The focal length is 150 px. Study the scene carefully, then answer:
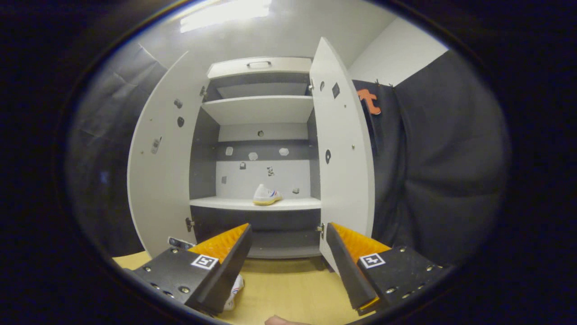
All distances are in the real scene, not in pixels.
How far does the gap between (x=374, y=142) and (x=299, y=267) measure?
3.074 ft

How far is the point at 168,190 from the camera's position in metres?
0.31

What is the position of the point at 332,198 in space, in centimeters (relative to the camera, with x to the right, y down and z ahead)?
(10.8, 9.2, 34.3)

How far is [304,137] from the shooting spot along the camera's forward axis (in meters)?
0.78

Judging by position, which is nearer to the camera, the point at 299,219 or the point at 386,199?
the point at 299,219

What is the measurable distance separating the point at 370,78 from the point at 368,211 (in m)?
1.90

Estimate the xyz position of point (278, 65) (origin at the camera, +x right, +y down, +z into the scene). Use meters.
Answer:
(-0.051, -0.538, 0.524)

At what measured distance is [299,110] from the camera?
63.6 centimetres

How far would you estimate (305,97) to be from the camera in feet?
1.74

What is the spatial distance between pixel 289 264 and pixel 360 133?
0.59 metres

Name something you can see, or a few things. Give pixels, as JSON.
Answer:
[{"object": "floor shoe", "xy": [233, 291]}]

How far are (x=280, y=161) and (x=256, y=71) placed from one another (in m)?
0.52

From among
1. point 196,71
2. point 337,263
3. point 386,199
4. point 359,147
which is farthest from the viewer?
point 386,199

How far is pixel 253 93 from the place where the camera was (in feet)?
2.24

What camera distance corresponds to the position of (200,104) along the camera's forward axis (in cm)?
46.6

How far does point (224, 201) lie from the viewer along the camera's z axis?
51.6 centimetres

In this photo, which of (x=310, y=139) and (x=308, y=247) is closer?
(x=308, y=247)

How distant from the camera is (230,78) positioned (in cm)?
52.7
